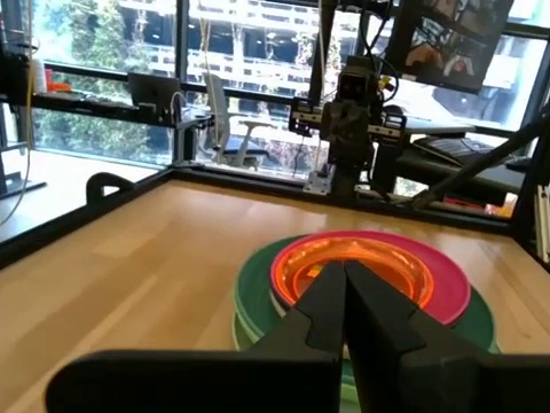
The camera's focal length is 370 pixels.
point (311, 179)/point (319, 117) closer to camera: Point (319, 117).
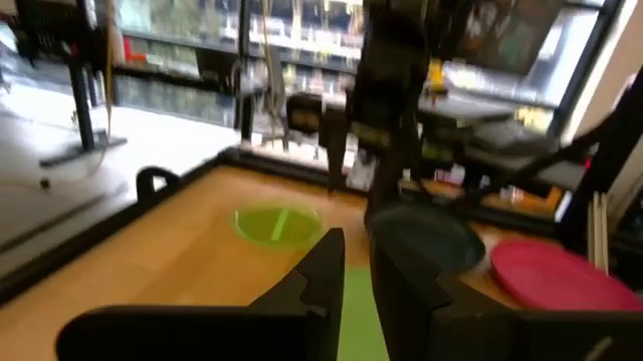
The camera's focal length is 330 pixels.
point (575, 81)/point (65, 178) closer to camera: Point (65, 178).
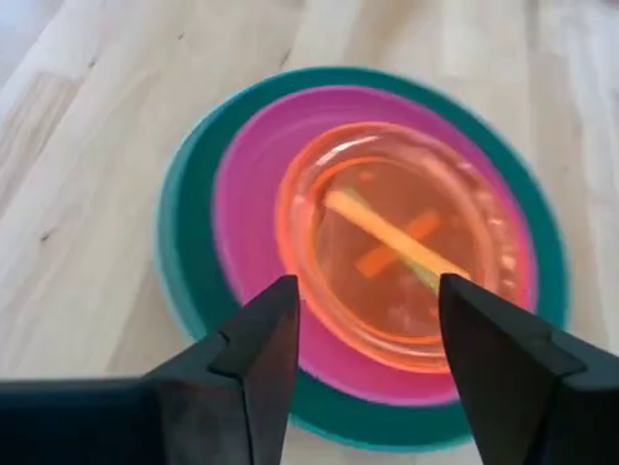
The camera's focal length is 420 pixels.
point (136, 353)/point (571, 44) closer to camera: Point (136, 353).
